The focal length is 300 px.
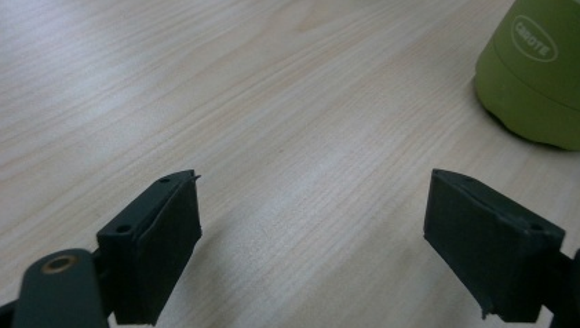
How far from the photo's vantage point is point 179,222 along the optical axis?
0.261ft

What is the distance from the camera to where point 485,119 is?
0.477 ft

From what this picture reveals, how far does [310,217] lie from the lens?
0.383 ft

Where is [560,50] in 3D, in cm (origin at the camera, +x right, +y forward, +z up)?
(9.5, 10.5, 4.0)

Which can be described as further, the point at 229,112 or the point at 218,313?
the point at 229,112

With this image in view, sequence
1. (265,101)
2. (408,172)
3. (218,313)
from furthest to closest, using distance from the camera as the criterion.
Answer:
(265,101), (408,172), (218,313)

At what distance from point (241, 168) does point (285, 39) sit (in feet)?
0.304

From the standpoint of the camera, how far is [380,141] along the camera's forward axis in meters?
0.137

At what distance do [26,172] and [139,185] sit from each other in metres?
0.050

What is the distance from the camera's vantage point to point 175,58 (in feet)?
0.547

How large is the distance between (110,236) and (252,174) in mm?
71

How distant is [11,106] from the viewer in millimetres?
146

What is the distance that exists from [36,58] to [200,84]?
0.317 ft

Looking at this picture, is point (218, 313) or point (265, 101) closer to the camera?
point (218, 313)

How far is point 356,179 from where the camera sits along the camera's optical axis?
0.126 metres

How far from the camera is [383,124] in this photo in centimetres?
14.2

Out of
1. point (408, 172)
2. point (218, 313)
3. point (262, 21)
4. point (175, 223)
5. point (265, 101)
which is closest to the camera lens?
point (175, 223)

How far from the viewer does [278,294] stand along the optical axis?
0.332 feet

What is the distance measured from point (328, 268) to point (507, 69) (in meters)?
0.111

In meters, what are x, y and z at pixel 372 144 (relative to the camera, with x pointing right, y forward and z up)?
(0.038, 0.136, 0.009)

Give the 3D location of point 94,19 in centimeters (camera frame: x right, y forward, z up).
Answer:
(-12.3, 18.6, 9.0)

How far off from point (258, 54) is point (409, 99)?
8.6 cm

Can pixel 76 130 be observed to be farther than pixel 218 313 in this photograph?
Yes
